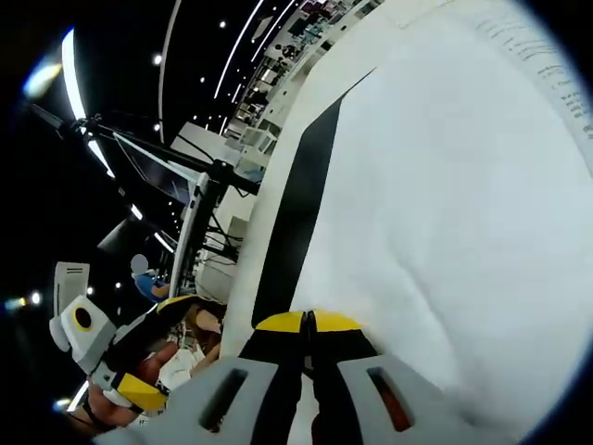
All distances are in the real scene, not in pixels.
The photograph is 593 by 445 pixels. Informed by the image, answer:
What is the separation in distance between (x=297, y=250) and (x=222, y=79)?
228.99 inches

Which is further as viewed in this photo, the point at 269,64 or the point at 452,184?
the point at 269,64

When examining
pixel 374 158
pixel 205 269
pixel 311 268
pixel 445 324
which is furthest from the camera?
pixel 205 269

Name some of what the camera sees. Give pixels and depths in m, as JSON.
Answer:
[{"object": "page", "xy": [445, 213], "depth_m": 0.067}]

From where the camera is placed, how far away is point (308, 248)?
16.3 cm

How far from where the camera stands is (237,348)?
237 mm

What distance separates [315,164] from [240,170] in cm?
403.0

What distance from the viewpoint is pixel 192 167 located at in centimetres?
44.1

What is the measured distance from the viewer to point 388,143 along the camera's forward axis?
117mm

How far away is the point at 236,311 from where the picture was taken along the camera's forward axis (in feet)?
0.963

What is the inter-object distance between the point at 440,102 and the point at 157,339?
0.323 m

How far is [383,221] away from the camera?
0.101 metres

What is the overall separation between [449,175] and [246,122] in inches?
215.82

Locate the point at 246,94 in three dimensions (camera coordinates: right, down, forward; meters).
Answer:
(-1.541, -3.540, 4.196)

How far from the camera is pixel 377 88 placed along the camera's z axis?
15.2 centimetres

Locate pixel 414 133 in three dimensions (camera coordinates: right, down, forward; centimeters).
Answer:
(6.7, -5.7, 9.6)

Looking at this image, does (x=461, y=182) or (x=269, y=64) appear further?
(x=269, y=64)

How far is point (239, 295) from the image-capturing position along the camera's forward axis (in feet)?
1.009
